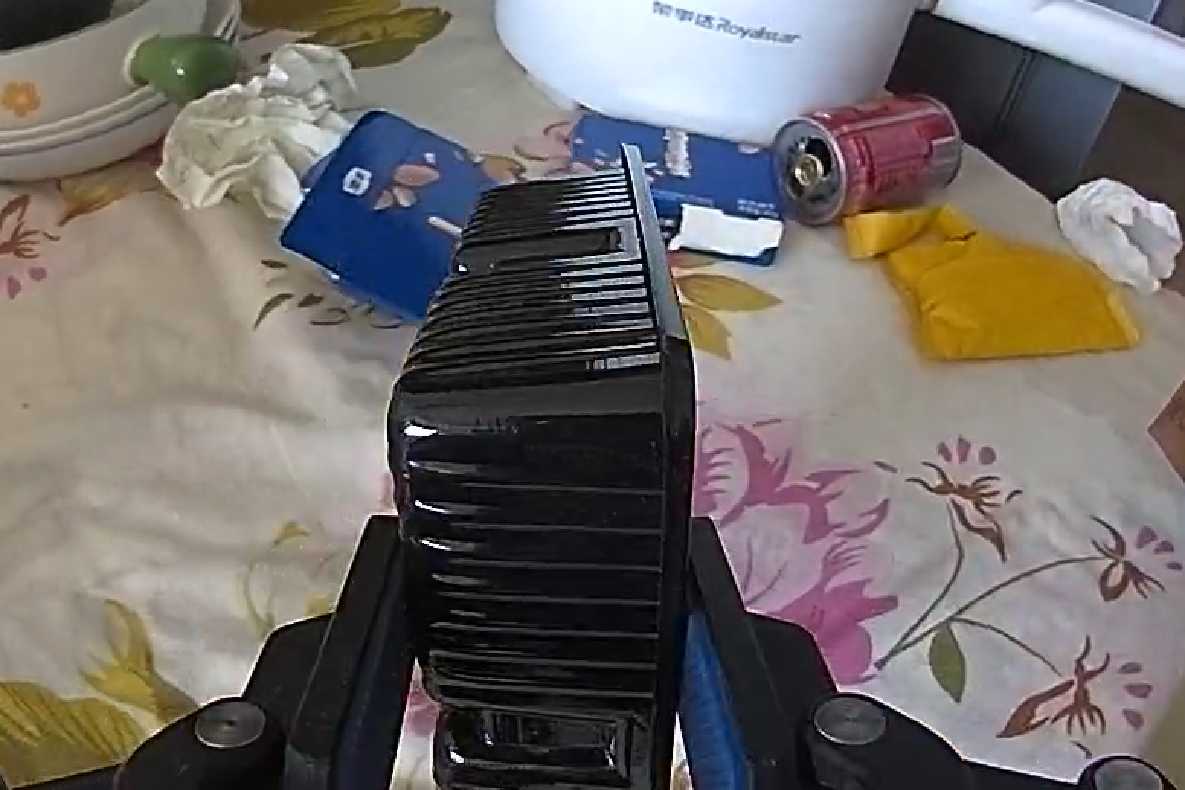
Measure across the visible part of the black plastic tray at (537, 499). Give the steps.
Physical size ~ 3.1 cm
Edge pixels: (401, 546), (687, 557)
Size in pixels = sqrt((687 - 401)**2 + (557 - 546)**2) = 286 px
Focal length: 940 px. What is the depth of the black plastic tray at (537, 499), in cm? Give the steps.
Depth = focal length * physical size / size in pixels = 940 * 3.1 / 286 = 10.2 cm
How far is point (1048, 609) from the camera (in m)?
0.28
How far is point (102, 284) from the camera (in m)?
0.34
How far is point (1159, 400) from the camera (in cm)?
36.0
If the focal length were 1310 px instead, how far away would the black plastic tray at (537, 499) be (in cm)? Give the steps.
Depth = focal length * physical size / size in pixels = 1310 * 3.1 / 286 = 14.2 cm
